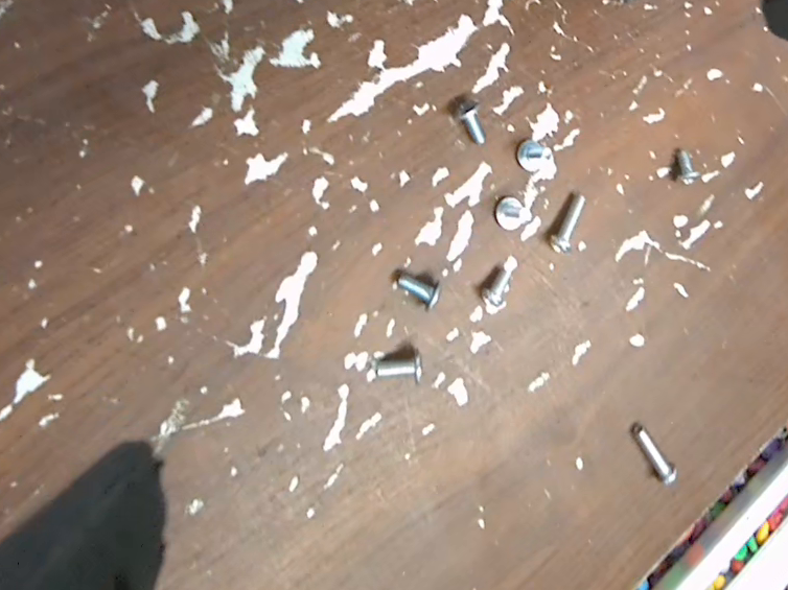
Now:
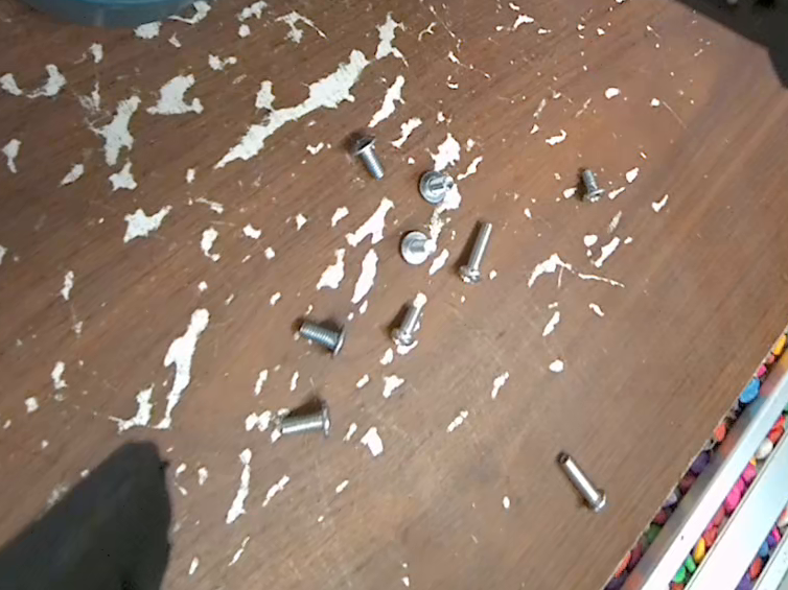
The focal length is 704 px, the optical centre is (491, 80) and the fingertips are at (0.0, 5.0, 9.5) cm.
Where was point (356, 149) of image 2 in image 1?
[459, 113]
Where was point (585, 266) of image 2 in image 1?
[673, 246]
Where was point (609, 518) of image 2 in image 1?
[677, 491]
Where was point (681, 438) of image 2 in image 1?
[755, 423]
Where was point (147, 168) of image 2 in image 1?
[268, 116]
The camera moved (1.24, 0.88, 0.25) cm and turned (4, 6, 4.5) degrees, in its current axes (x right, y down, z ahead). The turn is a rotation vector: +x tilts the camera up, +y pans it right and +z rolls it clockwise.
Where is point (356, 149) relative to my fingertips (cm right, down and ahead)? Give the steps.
Match in image 1: (459, 113)
Lens distortion: small
With the camera's turn undone = (459, 113) rotated by (-4, -6, -4.5) degrees = (389, 168)
Parallax in x = 389 - 356 = 33 px
Pixels from centre = 389 - 491 = -102 px
Depth = (focal length · move right - pixels from centre · move ahead) / parallax = (704 · 1.24 - (-102) · 0.25) / 33 = (872.96 - (-25.5)) / 33 = 898.46 / 33 = 27.2 cm
Right of the camera ≈ -5.2 cm
Down from the camera ≈ 2.5 cm
Offset = (right, down, depth) - fingertips = (-5.2, 2.5, 27.2) - (0.0, 5.0, 9.5) = (-5.2, -2.5, 17.7) cm
Between the fingers? no
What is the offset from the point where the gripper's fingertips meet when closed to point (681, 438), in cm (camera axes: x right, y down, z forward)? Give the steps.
Match in image 1: (755, 423)
Lens distortion: small, but non-square pixels can throw off triangulation
Depth ≈ 32.0 cm
Right of the camera ≈ 8.7 cm
Down from the camera ≈ 15.2 cm
Offset = (right, down, depth) - fingertips = (8.7, 15.2, 32.0) - (0.0, 5.0, 9.5) = (8.7, 10.2, 22.5) cm
Between the fingers? no
